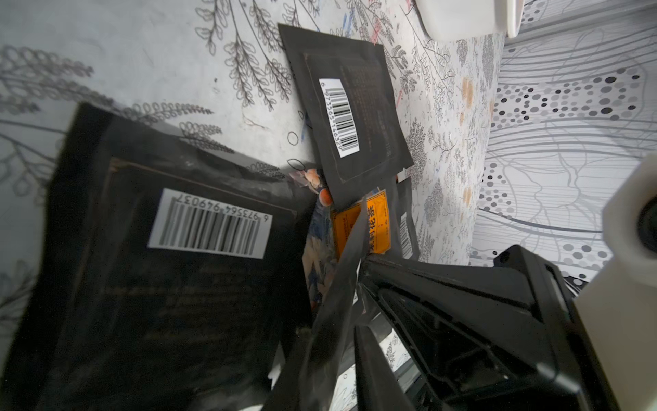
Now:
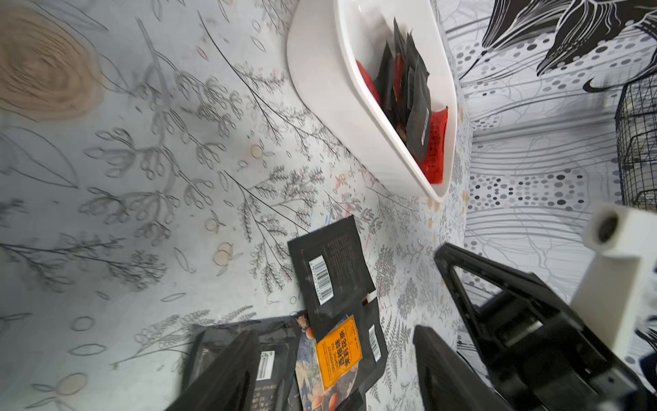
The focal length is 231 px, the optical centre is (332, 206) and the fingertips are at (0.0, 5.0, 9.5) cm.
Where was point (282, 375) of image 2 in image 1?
[283, 256]
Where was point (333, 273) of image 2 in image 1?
[358, 115]
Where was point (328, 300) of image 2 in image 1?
[352, 154]
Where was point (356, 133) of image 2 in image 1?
out of view
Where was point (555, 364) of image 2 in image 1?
out of view
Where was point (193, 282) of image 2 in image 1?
out of view
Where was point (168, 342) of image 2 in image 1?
out of view
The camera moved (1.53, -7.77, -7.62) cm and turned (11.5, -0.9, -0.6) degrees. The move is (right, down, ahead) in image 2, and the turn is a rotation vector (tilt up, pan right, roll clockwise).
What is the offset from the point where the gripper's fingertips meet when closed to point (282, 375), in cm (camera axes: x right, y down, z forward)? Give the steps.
Match in image 1: (283, 256)
Lens distortion: small, but non-square pixels can throw off triangulation
Estimated depth ≈ 16.5 cm
Right of the camera ≈ -3.5 cm
Down from the camera ≈ 11.3 cm
From the fingertips = (right, down, depth) - fingertips = (-3.5, 11.3, 16.5) - (0.0, 5.0, 9.5) = (-3.5, 6.3, 7.0) cm
Between the fingers? no
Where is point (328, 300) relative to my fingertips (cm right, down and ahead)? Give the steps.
Match in image 1: (352, 154)
Lens distortion: small, but non-square pixels can throw off triangulation
Estimated depth ≈ 20.2 cm
Right of the camera ≈ -0.3 cm
Down from the camera ≈ 7.6 cm
From the fingertips = (right, down, depth) - fingertips = (-0.3, 7.6, 20.2) - (0.0, 5.0, 9.5) = (-0.3, 2.6, 10.7) cm
Between the fingers? no
